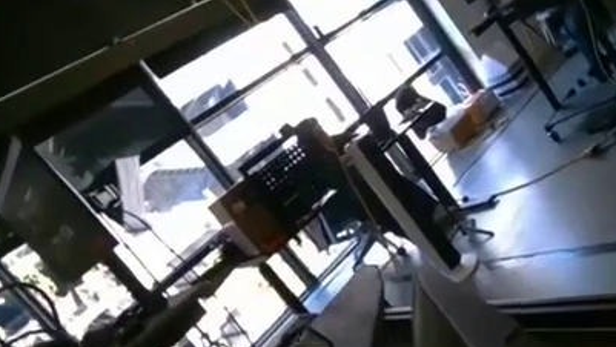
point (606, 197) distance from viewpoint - 2.3 meters
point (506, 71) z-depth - 5.0 meters
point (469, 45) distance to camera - 5.0 meters
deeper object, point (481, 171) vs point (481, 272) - point (481, 171)
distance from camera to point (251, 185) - 2.6 meters
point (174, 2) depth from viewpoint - 4.2 meters
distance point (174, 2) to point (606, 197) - 3.5 meters
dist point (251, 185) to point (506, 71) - 3.5 meters
